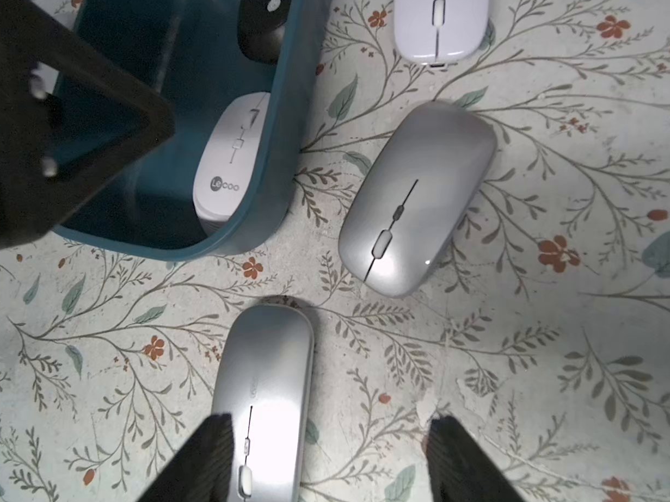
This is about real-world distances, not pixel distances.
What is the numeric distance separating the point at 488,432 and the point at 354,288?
100 millimetres

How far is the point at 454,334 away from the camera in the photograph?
0.676 ft

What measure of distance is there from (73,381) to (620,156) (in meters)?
0.382

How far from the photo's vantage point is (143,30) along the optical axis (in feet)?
0.907

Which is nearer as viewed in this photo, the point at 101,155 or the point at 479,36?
the point at 101,155

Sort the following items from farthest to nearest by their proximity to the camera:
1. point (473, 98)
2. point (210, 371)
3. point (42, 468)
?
point (42, 468), point (210, 371), point (473, 98)

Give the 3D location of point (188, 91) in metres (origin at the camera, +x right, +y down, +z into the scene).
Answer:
(-0.115, -0.117, 0.282)

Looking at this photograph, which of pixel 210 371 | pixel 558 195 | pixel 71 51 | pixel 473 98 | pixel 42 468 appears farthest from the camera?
pixel 42 468

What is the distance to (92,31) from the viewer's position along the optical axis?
0.802 feet

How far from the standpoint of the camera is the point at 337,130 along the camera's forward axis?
0.802 ft

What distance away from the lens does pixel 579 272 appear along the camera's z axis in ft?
0.631

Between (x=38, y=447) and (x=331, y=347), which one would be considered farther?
(x=38, y=447)

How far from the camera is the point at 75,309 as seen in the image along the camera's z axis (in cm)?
28.5

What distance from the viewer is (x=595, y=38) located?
0.671 ft

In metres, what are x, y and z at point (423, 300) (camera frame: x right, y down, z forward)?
(0.051, 0.026, 0.213)

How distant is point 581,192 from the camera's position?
19.7 cm

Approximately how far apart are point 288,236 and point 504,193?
0.443 ft

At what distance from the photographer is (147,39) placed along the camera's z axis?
0.921 feet

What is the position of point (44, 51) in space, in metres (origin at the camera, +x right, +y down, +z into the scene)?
(-0.086, -0.056, 0.106)

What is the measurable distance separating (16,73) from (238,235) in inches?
4.22

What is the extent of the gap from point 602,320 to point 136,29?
13.97 inches

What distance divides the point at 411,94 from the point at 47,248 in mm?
311
